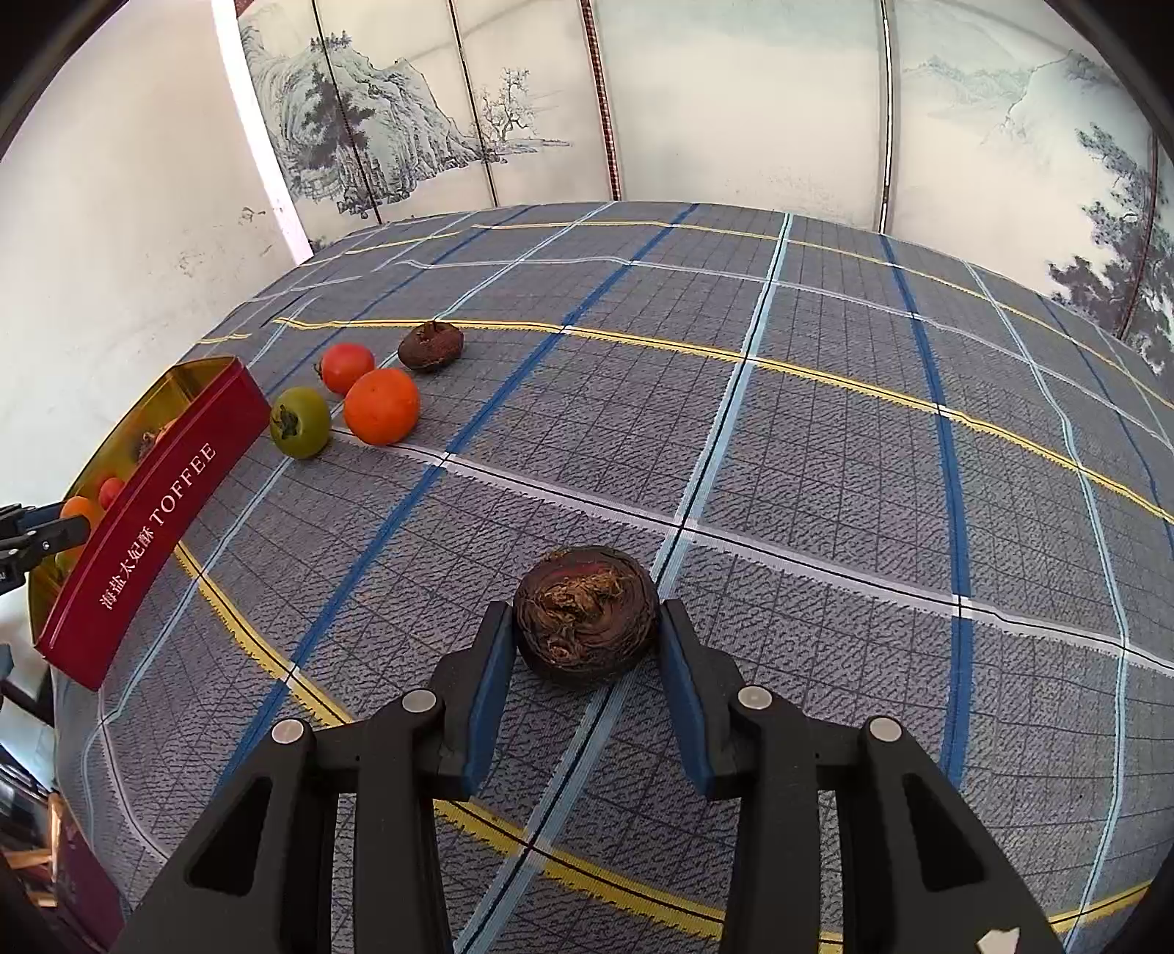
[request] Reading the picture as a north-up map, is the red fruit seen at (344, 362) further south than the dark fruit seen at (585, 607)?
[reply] No.
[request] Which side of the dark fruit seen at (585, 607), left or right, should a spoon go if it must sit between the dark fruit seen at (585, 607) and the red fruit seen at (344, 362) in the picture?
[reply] Left.
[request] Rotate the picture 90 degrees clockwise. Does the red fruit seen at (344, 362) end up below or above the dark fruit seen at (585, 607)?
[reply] Above.
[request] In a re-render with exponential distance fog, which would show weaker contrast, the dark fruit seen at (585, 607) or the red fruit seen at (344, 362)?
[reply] The red fruit.
